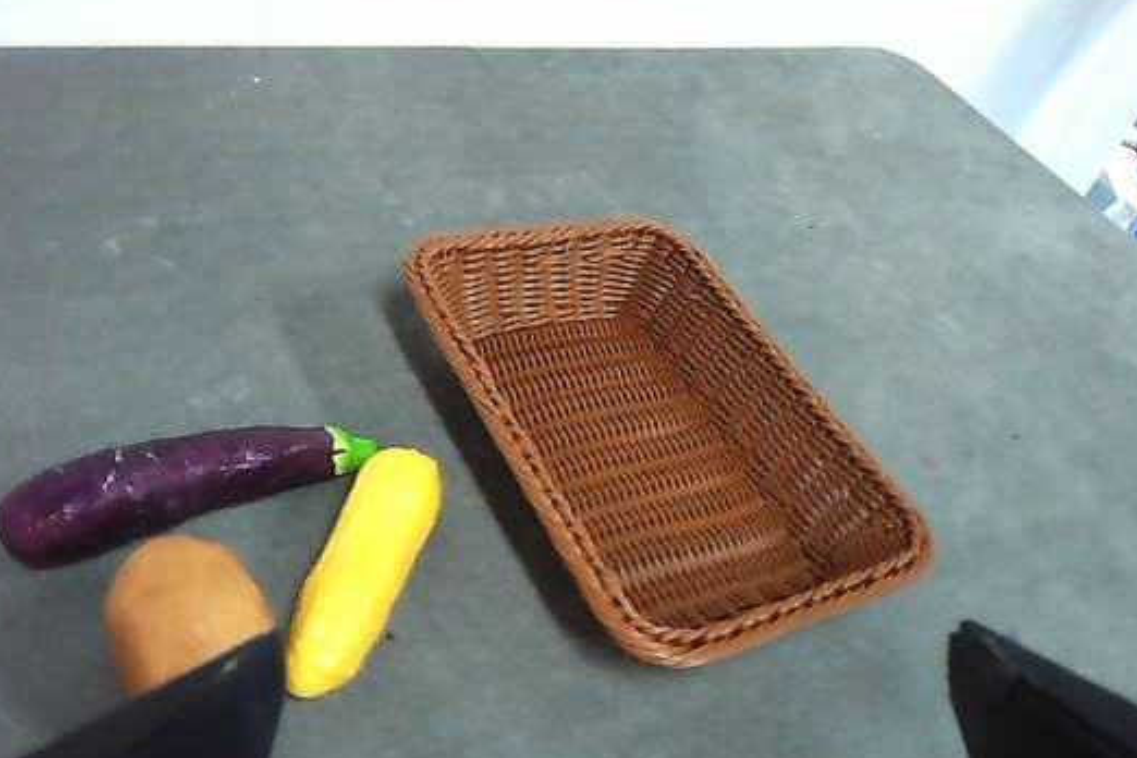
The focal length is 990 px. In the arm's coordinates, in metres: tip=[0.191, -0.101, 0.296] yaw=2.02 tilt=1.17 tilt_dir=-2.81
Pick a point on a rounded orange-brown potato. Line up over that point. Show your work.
Rounded orange-brown potato: pixel (186, 608)
Spot straight below the gripper: below the picture
Gap right in the picture: about -0.108 m
Gap up in the picture: about 0.151 m
Picture right, in the arm's axes = (cos(yaw), sin(yaw)) = (cos(2.02), sin(2.02)) = (-0.434, 0.901)
Picture up, in the arm's axes = (-sin(yaw), cos(yaw)) = (-0.901, -0.434)
Move = gap right * picture right + gap up * picture up = -0.108 * (-0.434, 0.901) + 0.151 * (-0.901, -0.434) = (-0.089, -0.163) m
Target = tip + move = (0.191, -0.101) + (-0.089, -0.163) = (0.102, -0.264) m
Length of the move = sqrt((-0.089)^2 + (-0.163)^2) = 0.186 m
Already lined up (within 0.02 m)? 0.186 >= 0.02, so no
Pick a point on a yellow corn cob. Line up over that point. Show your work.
Yellow corn cob: pixel (360, 567)
Spot straight below the gripper: below the picture
Gap right in the picture: about -0.052 m
Gap up in the picture: about 0.198 m
Picture right, in the arm's axes = (cos(yaw), sin(yaw)) = (cos(2.02), sin(2.02)) = (-0.434, 0.901)
Picture up, in the arm's axes = (-sin(yaw), cos(yaw)) = (-0.901, -0.434)
Move = gap right * picture right + gap up * picture up = -0.052 * (-0.434, 0.901) + 0.198 * (-0.901, -0.434) = (-0.156, -0.133) m
Target = tip + move = (0.191, -0.101) + (-0.156, -0.133) = (0.035, -0.234) m
Length of the move = sqrt((-0.156)^2 + (-0.133)^2) = 0.205 m
Already lined up (within 0.02 m)? 0.205 >= 0.02, so no
